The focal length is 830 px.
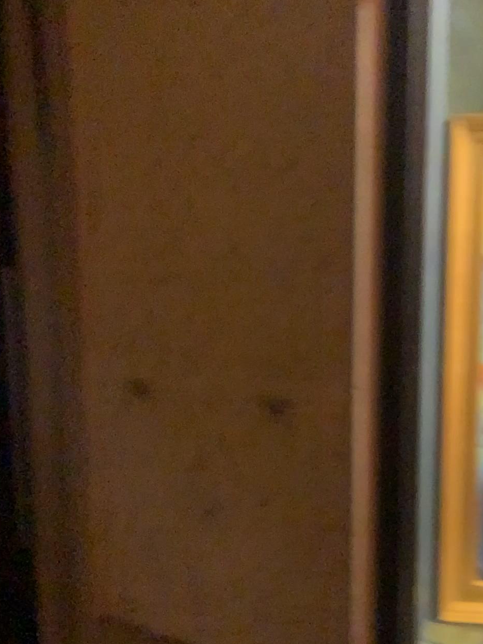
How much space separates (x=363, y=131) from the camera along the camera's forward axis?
46.5 inches

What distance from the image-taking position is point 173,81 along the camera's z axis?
4.44 feet

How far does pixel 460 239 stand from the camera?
1468mm

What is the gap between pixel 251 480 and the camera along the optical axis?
1.37 meters

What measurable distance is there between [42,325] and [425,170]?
30.3 inches

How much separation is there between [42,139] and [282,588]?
2.91ft

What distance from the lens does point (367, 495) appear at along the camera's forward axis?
1.26m

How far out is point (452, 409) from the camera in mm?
1495

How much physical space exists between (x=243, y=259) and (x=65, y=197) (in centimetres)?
38

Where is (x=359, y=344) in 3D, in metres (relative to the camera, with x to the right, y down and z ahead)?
(0.17, 0.03, 1.23)

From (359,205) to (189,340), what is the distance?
38 centimetres

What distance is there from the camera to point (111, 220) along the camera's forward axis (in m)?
1.46

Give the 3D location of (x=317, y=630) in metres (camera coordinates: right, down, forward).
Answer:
(0.12, 0.50, 1.33)

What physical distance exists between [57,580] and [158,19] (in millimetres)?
1048

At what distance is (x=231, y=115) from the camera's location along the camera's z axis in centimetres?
130

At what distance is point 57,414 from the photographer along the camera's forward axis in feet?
5.22

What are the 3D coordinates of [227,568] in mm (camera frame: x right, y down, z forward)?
(-23, 422, 1419)

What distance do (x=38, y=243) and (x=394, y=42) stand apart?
0.75 meters
